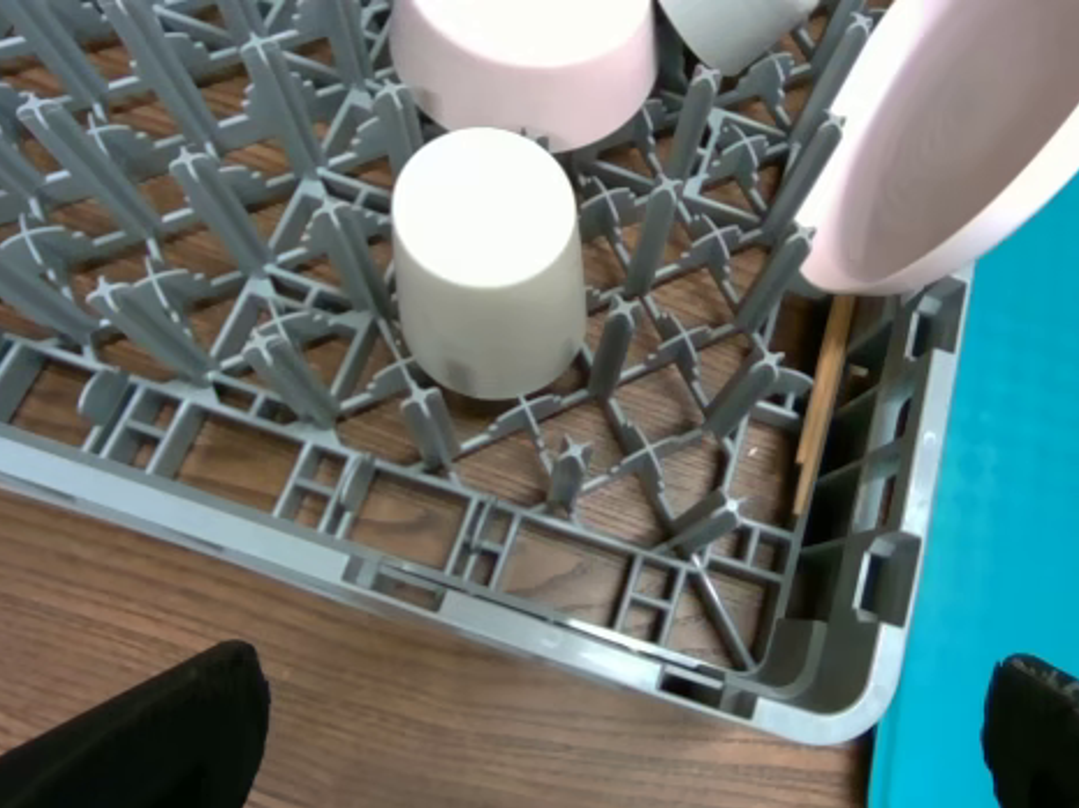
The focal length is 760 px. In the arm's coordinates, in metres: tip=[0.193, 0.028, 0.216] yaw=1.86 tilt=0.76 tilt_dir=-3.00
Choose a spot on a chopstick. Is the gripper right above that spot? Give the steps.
Chopstick: pixel (816, 441)
Spot straight below the gripper: (564, 663)
Error right in the image ≈ 0.108 m
Error up in the image ≈ 0.090 m
Image right, in the arm's axes = (cos(yaw), sin(yaw)) = (cos(1.86), sin(1.86)) = (-0.285, 0.958)
Image up, in the arm's axes = (-sin(yaw), cos(yaw)) = (-0.958, -0.285)
Move = error right × image right + error up × image up = 0.108 × (-0.285, 0.958) + 0.090 × (-0.958, -0.285) = (-0.117, 0.078) m
Target = tip + move = (0.193, 0.028) + (-0.117, 0.078) = (0.076, 0.106) m
Length of the move = √((-0.117)² + 0.078²) = 0.141 m
Lined up (within 0.02 m)? 0.141 ≥ 0.02, so no
